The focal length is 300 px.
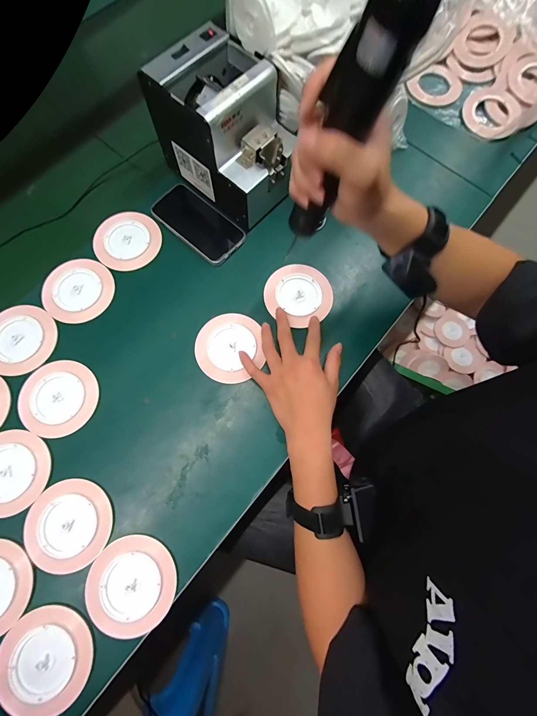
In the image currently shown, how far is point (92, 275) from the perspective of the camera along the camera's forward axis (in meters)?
0.448

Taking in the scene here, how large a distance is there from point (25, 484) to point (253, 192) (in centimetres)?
49.4

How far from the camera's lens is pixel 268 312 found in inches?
17.44

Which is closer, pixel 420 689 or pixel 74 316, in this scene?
pixel 420 689

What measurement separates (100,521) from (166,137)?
527 millimetres

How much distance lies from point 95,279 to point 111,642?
455 millimetres

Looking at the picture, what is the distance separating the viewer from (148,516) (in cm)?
37.3

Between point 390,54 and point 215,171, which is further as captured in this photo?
point 215,171

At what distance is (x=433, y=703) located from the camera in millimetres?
189

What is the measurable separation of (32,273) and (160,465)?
16.44 inches

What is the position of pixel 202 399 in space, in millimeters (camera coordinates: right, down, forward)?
(-92, 57, 414)

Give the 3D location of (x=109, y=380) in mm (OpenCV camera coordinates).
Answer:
(-220, 32, 416)

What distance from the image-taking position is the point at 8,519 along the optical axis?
367 mm

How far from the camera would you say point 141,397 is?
0.416 meters

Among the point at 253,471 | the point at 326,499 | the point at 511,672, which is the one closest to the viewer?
the point at 511,672

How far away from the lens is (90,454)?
387mm

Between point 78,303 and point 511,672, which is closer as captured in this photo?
point 511,672

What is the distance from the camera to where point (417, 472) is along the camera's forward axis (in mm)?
301

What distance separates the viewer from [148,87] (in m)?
0.377

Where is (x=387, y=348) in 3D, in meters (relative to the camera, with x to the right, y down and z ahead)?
(0.356, -0.029, 0.902)

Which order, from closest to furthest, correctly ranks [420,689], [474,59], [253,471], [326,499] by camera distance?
[420,689] < [326,499] < [253,471] < [474,59]

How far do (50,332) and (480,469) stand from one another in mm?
530

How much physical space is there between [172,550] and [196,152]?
517mm
